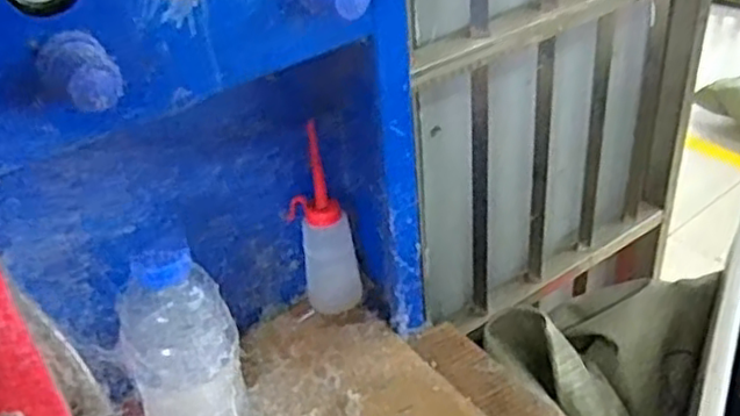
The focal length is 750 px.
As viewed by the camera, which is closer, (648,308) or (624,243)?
(648,308)

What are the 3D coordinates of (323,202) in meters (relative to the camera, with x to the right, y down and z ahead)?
(-0.042, -0.005, 0.674)

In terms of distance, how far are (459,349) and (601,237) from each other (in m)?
0.505

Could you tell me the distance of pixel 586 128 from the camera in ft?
3.300

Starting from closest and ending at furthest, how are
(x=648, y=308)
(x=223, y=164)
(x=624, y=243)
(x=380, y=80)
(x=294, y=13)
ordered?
(x=294, y=13), (x=380, y=80), (x=223, y=164), (x=648, y=308), (x=624, y=243)

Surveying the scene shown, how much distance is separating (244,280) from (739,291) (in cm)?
45.9

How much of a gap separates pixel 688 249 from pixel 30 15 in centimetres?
165.0

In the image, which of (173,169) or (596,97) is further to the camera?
(596,97)

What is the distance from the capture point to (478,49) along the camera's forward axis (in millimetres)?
739

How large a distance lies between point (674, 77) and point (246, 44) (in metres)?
0.753

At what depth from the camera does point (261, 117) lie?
61.3cm

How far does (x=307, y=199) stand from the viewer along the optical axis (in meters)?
0.679

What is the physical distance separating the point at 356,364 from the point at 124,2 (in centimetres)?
37.9

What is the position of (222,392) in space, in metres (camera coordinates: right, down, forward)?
(-0.118, 0.147, 0.603)

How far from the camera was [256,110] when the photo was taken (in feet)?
1.987

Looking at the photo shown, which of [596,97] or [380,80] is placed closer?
[380,80]

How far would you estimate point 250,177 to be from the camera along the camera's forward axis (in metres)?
0.638

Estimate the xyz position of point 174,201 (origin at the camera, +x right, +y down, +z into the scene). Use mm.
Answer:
(-157, -5, 605)

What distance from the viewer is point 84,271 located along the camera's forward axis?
1.924 feet

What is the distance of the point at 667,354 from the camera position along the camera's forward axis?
83.4cm

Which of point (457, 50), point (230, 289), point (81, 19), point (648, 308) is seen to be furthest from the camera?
point (648, 308)

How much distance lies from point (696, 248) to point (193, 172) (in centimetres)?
144.9

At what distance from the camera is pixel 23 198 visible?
0.521 meters
